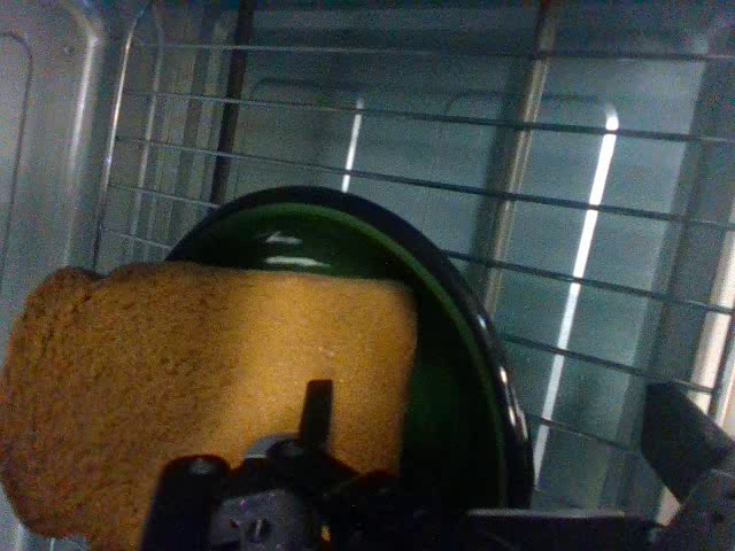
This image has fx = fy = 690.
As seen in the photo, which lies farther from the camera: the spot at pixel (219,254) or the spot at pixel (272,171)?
The spot at pixel (272,171).
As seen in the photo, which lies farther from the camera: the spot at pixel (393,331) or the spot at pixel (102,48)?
The spot at pixel (102,48).
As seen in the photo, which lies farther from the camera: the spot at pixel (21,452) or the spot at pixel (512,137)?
The spot at pixel (512,137).
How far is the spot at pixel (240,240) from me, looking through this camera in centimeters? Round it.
24 centimeters.
